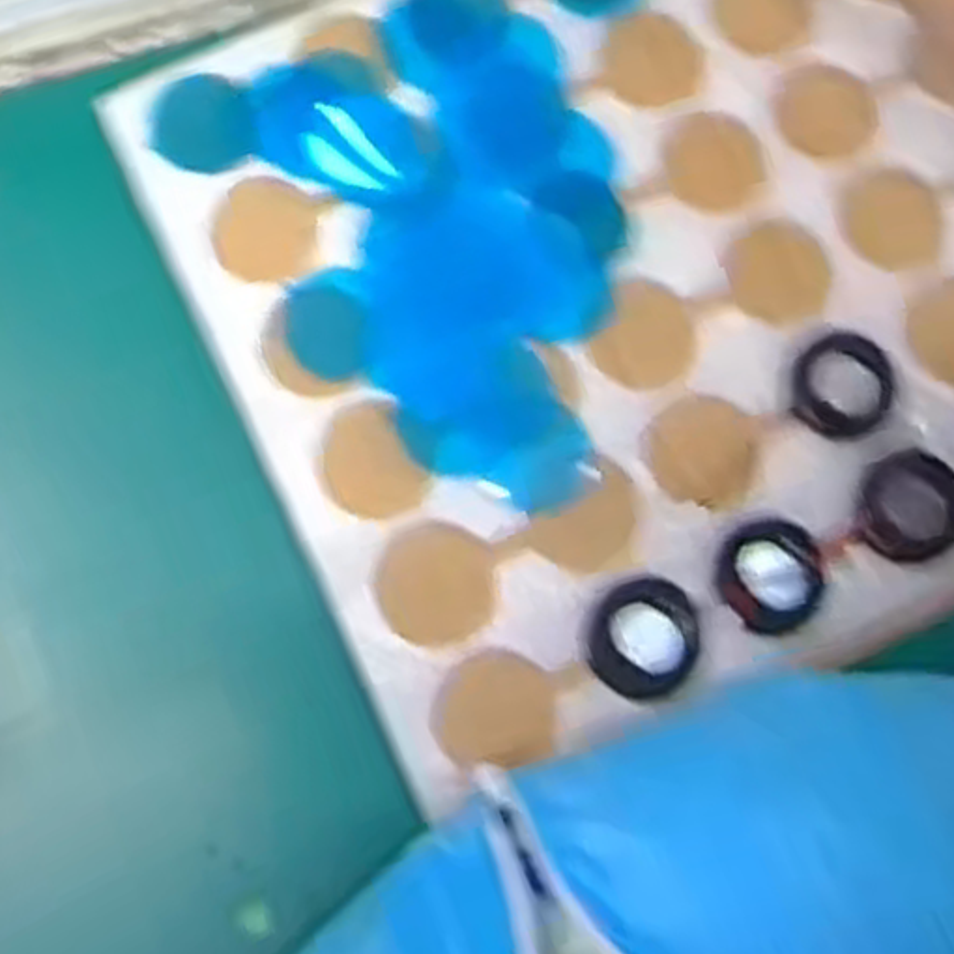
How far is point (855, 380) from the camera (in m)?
0.41
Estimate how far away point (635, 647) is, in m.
0.39
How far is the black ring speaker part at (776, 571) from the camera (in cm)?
40.2
